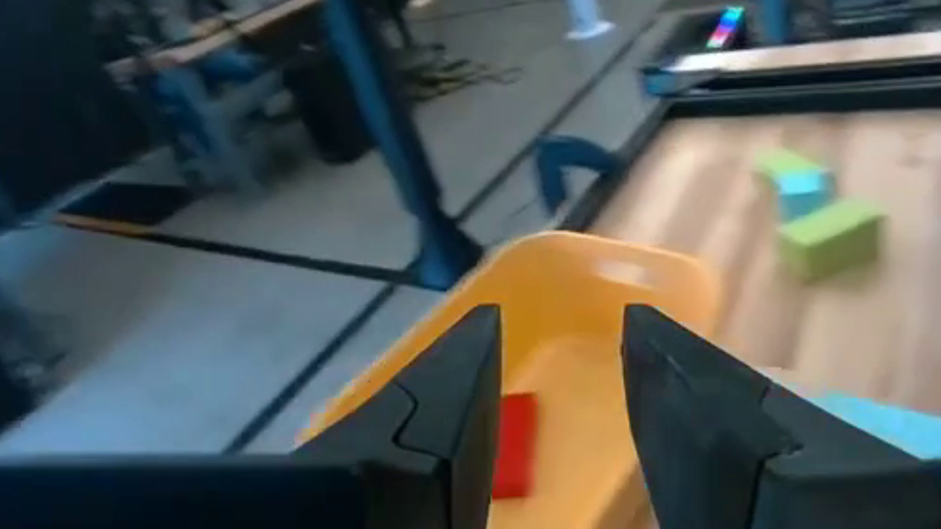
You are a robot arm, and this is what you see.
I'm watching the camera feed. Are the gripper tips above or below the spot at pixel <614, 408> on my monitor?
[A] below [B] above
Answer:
[B]
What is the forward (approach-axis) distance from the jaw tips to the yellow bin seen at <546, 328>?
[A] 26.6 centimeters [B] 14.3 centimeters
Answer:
[A]
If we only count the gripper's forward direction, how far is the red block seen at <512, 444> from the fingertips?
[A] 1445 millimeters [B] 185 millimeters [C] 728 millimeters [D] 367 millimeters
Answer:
[B]
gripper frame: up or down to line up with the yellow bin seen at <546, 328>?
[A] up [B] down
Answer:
[B]
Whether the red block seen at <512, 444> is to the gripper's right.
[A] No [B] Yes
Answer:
[A]
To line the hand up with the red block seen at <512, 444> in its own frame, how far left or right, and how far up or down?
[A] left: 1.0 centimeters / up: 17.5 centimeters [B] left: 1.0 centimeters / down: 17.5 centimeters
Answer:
[B]
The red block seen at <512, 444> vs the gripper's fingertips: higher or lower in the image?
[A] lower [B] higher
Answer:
[A]
